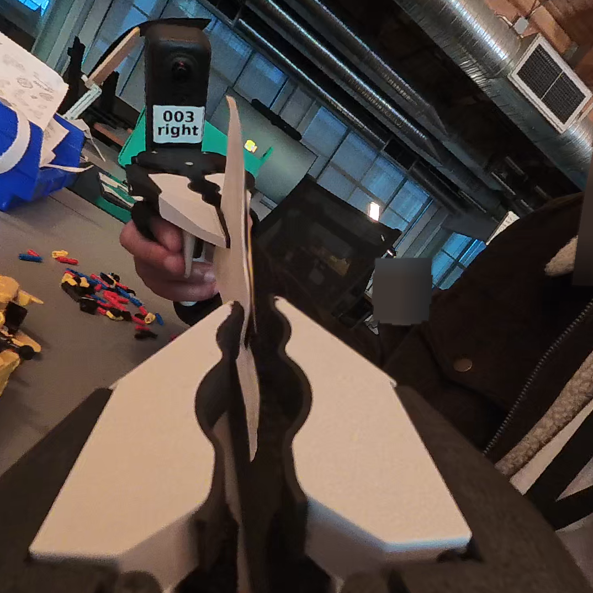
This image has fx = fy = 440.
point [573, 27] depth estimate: 425.6 centimeters
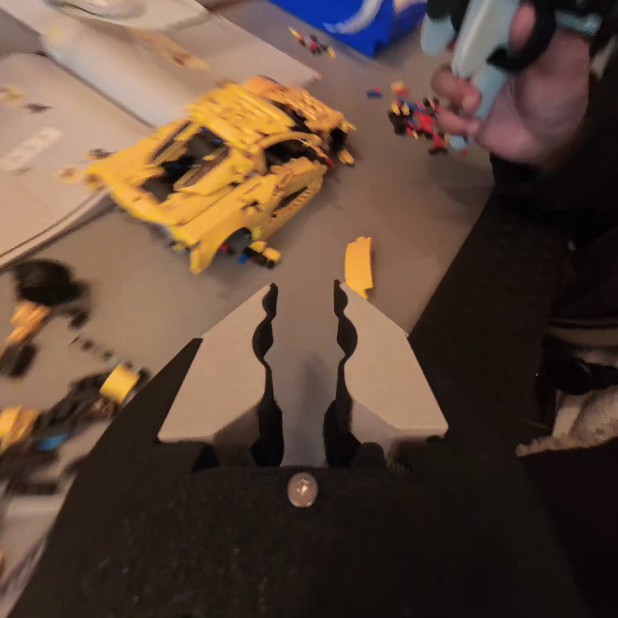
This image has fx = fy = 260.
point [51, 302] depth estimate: 18.4 centimeters
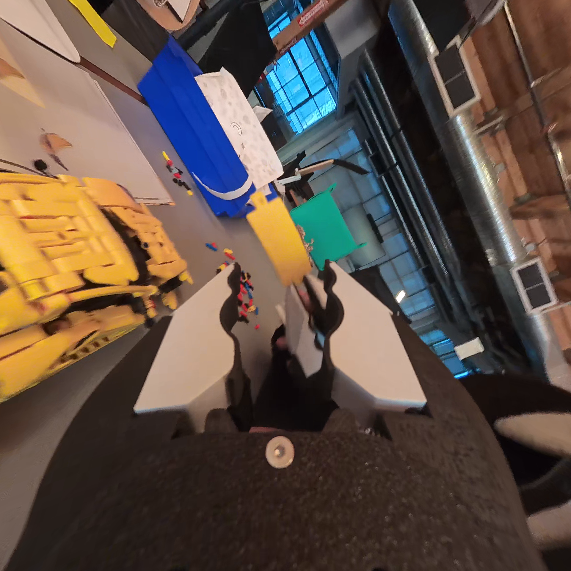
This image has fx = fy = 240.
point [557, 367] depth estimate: 340.6 centimeters
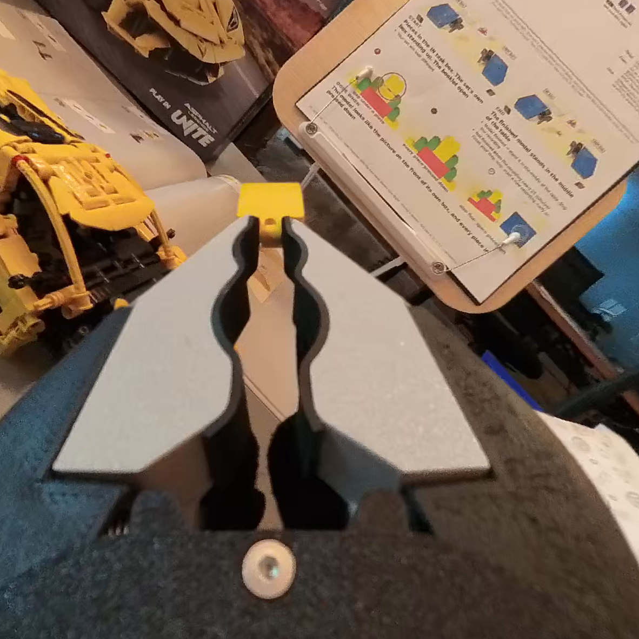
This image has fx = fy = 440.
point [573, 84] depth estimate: 45.4 centimeters
